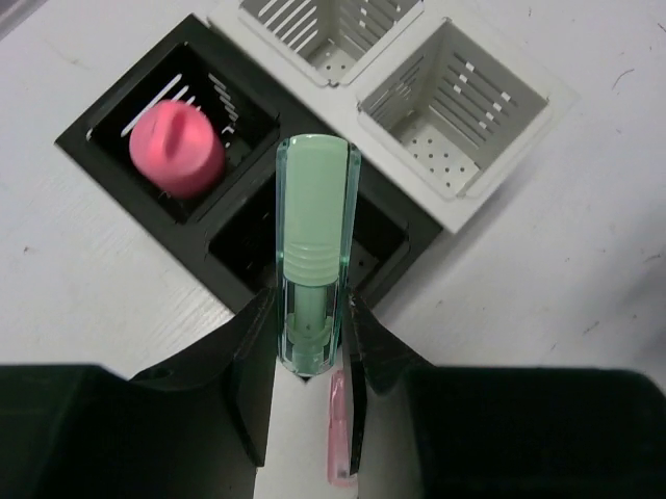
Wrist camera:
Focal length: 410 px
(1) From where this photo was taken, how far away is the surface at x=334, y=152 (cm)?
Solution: Approx. 12.1 cm.
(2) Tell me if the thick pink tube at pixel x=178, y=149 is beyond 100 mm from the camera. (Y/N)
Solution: Y.
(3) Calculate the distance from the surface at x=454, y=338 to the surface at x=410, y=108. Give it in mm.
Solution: Approx. 188 mm.
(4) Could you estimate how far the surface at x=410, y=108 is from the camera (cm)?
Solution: Approx. 32.2 cm.
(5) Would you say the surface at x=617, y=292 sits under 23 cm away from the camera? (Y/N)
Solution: N.
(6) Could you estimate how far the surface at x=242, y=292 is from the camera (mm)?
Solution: Approx. 208 mm.
